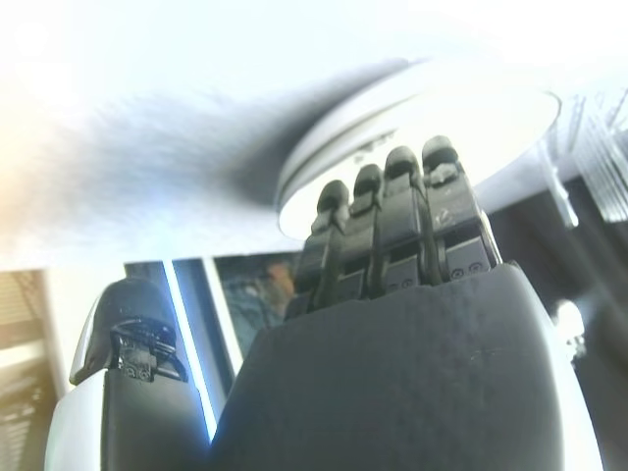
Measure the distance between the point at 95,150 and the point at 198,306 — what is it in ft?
1.76

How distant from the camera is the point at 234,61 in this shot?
0.14 m

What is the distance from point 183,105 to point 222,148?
4.2 cm

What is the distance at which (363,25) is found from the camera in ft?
0.47

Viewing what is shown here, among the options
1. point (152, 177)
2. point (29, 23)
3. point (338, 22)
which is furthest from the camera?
point (152, 177)

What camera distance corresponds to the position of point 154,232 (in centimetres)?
25.2

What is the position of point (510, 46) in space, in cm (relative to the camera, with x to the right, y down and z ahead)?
(10.9, -12.7, 19.9)

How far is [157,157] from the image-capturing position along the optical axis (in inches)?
6.84

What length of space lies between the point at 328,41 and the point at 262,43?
30 millimetres

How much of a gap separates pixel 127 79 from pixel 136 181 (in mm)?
75

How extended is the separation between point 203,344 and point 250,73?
22.83 inches

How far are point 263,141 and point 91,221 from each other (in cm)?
12.3

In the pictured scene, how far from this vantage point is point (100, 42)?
0.11m

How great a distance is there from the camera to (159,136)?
0.16 metres

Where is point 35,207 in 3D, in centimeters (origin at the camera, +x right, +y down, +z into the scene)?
(-16.3, -2.3, 17.2)

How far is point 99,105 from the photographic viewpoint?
13.0 cm

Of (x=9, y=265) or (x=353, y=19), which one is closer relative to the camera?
(x=353, y=19)

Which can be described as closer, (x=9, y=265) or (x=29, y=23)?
(x=29, y=23)

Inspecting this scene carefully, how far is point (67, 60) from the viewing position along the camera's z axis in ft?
0.35

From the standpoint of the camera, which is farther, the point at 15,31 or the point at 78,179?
the point at 78,179

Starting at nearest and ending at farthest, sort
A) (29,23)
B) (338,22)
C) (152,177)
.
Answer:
(29,23), (338,22), (152,177)

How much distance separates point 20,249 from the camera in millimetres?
204

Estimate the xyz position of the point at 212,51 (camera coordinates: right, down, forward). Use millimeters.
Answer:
(-49, -79, 127)
